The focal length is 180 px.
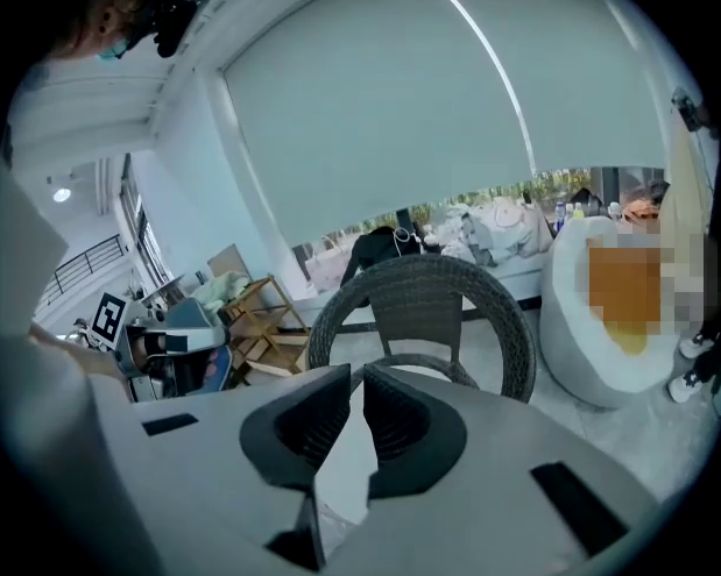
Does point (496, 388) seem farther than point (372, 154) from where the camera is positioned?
No

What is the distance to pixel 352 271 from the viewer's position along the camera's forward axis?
0.856 metres

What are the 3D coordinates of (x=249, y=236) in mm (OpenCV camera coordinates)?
(-800, -366, 1118)

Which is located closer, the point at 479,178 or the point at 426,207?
the point at 479,178

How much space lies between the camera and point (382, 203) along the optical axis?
0.966 m

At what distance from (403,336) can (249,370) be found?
140.9 centimetres

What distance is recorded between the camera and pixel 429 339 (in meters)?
0.496

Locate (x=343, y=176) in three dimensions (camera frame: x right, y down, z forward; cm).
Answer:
(-10.5, -66.8, 93.7)

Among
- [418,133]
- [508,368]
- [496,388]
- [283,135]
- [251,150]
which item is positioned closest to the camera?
[508,368]

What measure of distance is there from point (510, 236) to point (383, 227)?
613 mm

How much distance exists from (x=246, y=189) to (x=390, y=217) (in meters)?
1.045

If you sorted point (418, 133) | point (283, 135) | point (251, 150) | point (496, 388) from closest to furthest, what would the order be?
point (496, 388) → point (418, 133) → point (283, 135) → point (251, 150)

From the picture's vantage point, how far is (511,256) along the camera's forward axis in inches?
27.41

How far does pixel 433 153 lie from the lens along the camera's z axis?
2.453 ft

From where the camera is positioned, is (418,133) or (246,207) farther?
(246,207)

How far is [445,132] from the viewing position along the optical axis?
67.1 cm

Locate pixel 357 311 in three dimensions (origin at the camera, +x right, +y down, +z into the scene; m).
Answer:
(-0.024, 0.160, 1.193)

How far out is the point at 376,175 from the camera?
89.0 centimetres

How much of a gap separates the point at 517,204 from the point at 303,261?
59.68 inches

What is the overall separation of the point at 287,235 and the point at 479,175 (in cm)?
132.3

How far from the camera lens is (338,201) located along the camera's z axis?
1027mm

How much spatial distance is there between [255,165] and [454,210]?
1.505 m

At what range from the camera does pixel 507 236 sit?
0.659 m
